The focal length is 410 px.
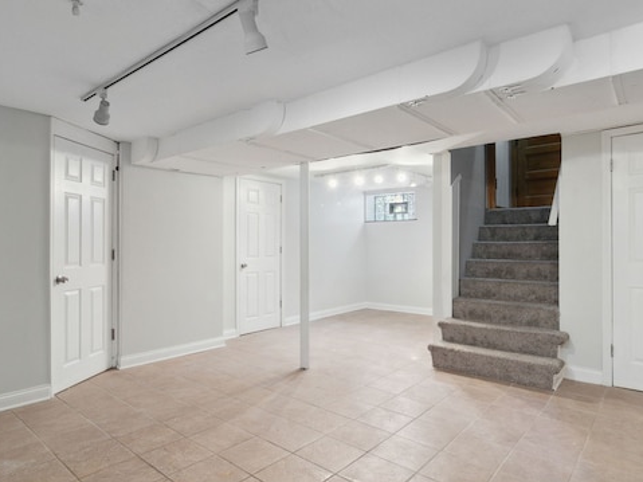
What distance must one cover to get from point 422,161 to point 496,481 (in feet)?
12.1

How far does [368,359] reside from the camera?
4.49m

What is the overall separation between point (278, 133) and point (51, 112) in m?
1.87

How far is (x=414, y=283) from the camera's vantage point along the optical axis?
23.9 ft

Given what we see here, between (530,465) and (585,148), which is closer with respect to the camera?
(530,465)

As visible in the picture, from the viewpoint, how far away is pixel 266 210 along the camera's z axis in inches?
236

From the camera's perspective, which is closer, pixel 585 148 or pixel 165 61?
pixel 165 61

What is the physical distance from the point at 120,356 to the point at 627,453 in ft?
13.8

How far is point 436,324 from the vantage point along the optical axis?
4.39 meters

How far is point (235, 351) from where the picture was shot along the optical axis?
4.80 m

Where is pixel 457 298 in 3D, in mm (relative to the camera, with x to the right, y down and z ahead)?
(1488, 636, 4553)

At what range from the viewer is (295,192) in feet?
21.4

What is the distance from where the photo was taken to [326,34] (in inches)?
79.8

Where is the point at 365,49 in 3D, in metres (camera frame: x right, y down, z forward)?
(0.23, -1.03, 2.20)

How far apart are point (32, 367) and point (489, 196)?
18.1 feet

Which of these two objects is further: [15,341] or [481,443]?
[15,341]

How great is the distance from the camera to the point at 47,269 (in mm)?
3312

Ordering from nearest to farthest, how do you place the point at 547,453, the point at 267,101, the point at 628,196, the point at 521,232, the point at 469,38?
1. the point at 469,38
2. the point at 547,453
3. the point at 267,101
4. the point at 628,196
5. the point at 521,232

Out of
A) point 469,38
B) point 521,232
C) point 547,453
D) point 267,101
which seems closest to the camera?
point 469,38

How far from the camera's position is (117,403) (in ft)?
10.5

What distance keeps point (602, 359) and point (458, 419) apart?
1701 millimetres

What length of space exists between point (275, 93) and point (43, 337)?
9.04 ft

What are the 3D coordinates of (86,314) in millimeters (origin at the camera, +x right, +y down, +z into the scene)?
(-2224, 697, 3741)
